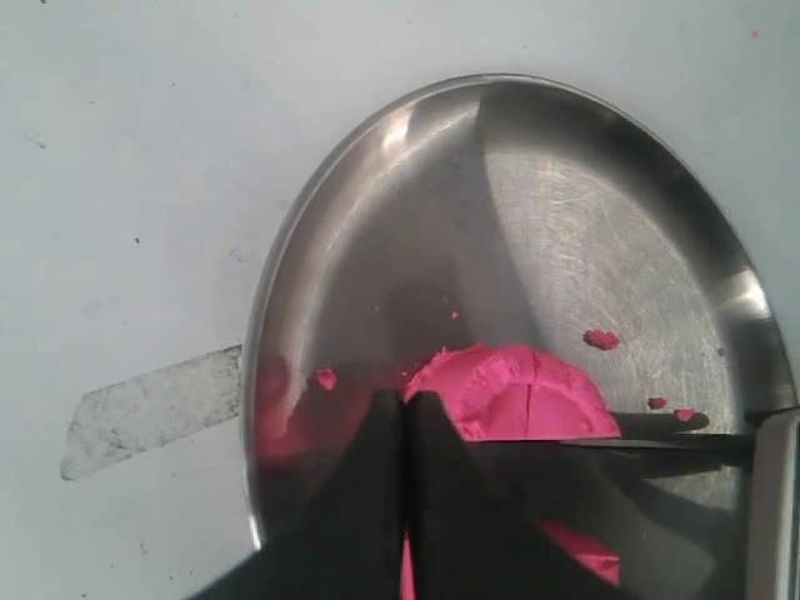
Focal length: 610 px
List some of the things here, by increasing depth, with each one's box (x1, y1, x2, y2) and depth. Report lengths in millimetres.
pink play dough: [401, 344, 621, 600], 193 mm
pink play dough: [314, 368, 338, 391], 196 mm
round metal plate: [244, 75, 796, 599], 245 mm
pink play dough: [584, 330, 621, 350], 255 mm

